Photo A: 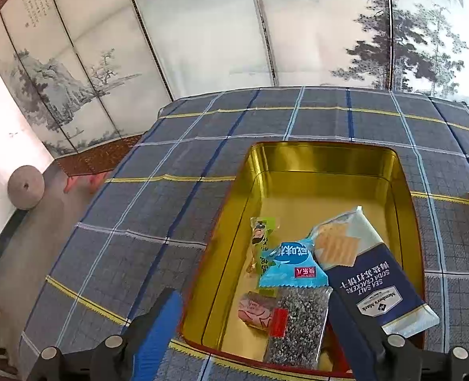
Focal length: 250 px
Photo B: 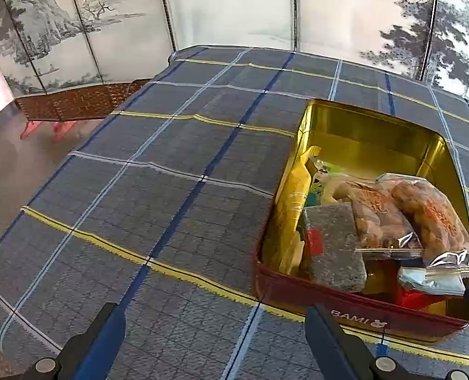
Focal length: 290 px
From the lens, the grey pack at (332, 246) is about 172 mm away.
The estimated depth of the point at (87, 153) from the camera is 360 mm.
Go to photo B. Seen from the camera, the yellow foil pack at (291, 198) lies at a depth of 191 mm.
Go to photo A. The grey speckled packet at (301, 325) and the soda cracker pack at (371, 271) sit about 61 mm from each other.
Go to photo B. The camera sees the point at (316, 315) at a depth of 95 mm.
